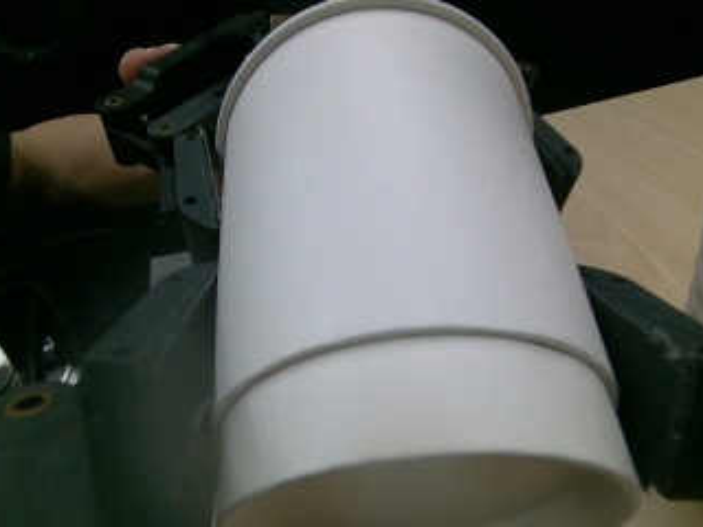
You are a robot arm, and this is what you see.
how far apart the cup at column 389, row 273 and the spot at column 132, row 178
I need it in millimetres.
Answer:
Approx. 352 millimetres
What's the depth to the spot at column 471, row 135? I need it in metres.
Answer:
Approx. 0.073 metres
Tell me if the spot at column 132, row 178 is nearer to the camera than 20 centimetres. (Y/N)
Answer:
N
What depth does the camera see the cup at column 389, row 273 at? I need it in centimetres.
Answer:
Approx. 5.8 centimetres
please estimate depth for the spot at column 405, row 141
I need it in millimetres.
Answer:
Approx. 68 millimetres
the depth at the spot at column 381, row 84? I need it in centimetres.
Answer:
Approx. 7.4 centimetres
